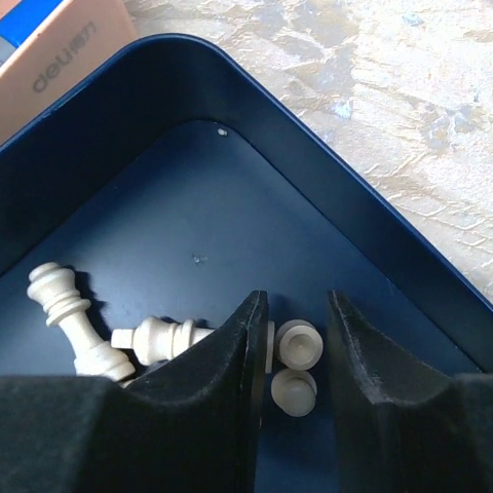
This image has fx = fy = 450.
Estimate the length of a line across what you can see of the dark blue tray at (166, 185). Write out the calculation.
Physical size ≈ 9.4 cm
Opposite edges: (201, 41), (204, 319)
Size in pixels = √((204 − 201)² + (319 − 41)²) = 278 px
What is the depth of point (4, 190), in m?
0.127
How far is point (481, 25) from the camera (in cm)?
19.6
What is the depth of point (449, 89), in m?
0.190
